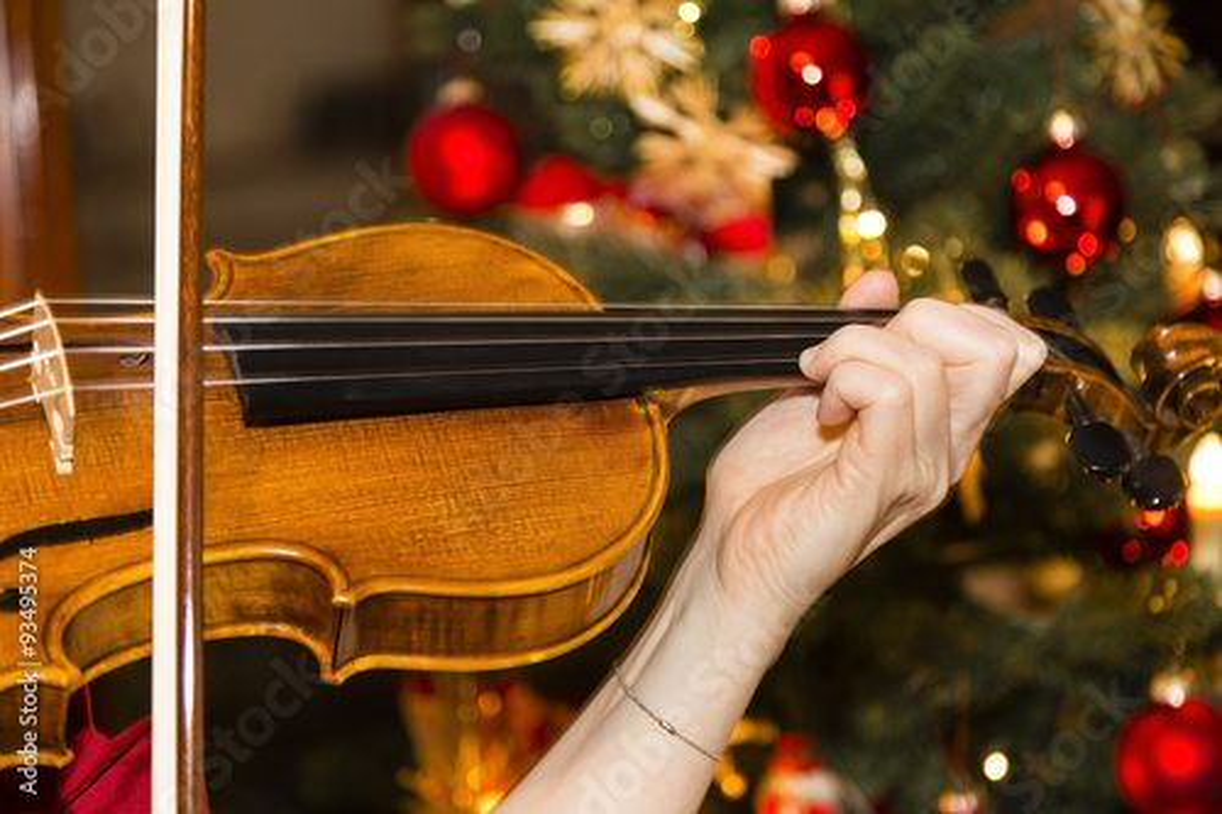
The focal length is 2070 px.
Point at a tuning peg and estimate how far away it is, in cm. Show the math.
Location: (1096, 443)
Edge pixels: (1066, 399), (1120, 475)
Apparent size = √((1120 − 1066)² + (475 − 399)²) = 93 px
Real size ≈ 3.3 cm
Distance = focal length × real size ÷ apparent size = 2070 × 3.3 ÷ 93 = 73.5 cm
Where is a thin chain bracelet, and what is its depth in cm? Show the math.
Location: (661, 719)
Edge pixels: (612, 671), (719, 761)
Apparent size = √((719 − 612)² + (761 − 671)²) = 140 px
Real size ≈ 5.0 cm
Distance = focal length × real size ÷ apparent size = 2070 × 5.0 ÷ 140 = 73.9 cm
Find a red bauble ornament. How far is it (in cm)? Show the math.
Location: (810, 77)
Edge pixels: (756, 37), (859, 113)
Apparent size = √((859 − 756)² + (113 − 37)²) = 128 px
Real size ≈ 5.9 cm
Distance = focal length × real size ÷ apparent size = 2070 × 5.9 ÷ 128 = 95.4 cm
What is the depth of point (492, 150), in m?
1.09
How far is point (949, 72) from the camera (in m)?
1.01
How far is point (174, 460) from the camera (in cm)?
61.1
